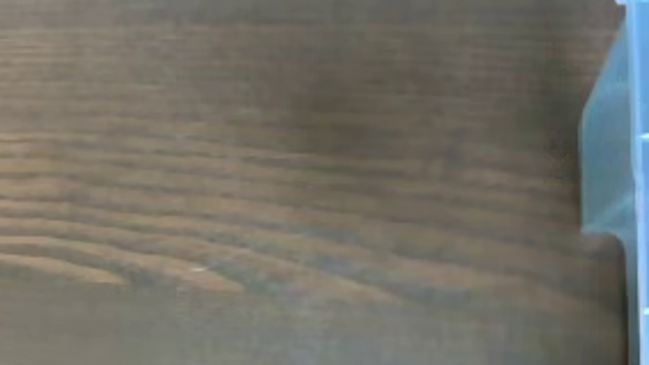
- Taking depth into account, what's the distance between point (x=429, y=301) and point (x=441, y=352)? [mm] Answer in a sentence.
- The distance separating point (x=429, y=301) and point (x=441, y=352) is roughly 24 mm.
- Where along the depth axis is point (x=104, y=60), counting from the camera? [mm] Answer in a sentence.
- From where the picture was taken, point (x=104, y=60) is about 405 mm away.
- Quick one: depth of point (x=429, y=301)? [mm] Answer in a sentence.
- Point (x=429, y=301) lies at roughly 358 mm from the camera.
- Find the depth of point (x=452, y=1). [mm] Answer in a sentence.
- The z-distance from the camera to point (x=452, y=1) is 400 mm.
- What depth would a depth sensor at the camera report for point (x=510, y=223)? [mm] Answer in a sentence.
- The estimated depth of point (x=510, y=223) from the camera is 366 mm.
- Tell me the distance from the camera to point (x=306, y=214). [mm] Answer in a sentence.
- From the look of it, point (x=306, y=214) is 373 mm from the camera.
